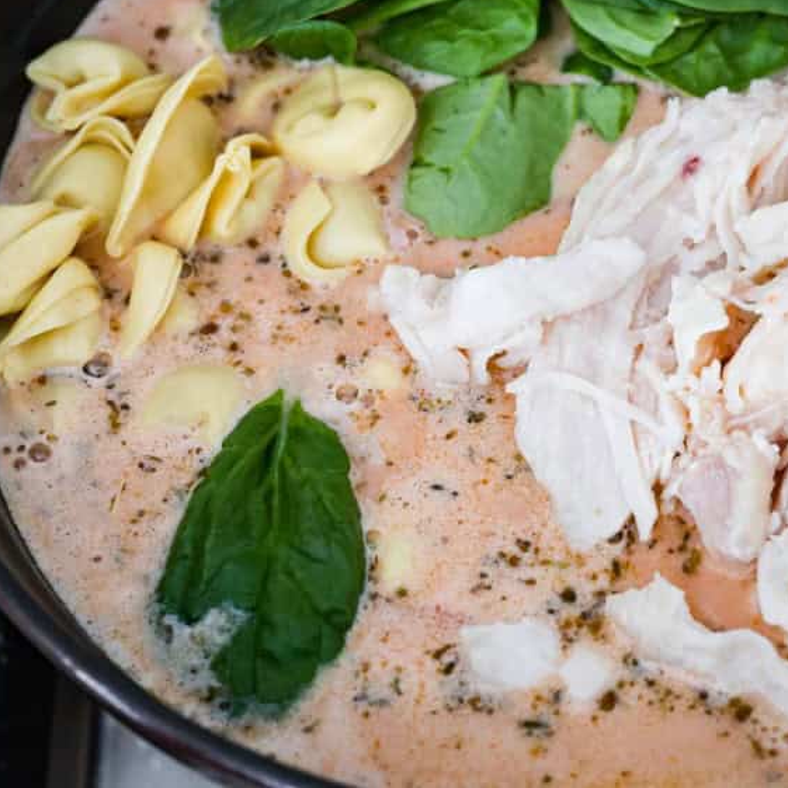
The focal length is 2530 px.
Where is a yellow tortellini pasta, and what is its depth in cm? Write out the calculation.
Pixel: (169, 156)
Opposite edges: (118, 254), (217, 58)
Size in the image = √((217 − 118)² + (254 − 58)²) = 220 px
Actual size ≈ 4.0 cm
Depth = focal length × actual size ÷ size in the image = 2530 × 4.0 ÷ 220 = 46.0 cm
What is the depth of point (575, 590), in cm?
42.5
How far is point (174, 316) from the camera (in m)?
0.46
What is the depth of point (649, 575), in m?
0.43
